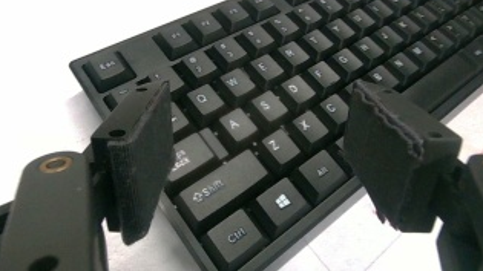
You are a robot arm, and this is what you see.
[request] Measure the width of the Ctrl key located at 233,241 from the image. Measure in millimetres.
[reply] 21 millimetres
[request] How far does the Ctrl key located at 233,241 lie from the point of view of this shot in millimetres?
[reply] 126 millimetres
[request] So how far is the black keyboard located at 408,22 from the Ctrl key located at 233,241 in millimetres?
[reply] 172 millimetres
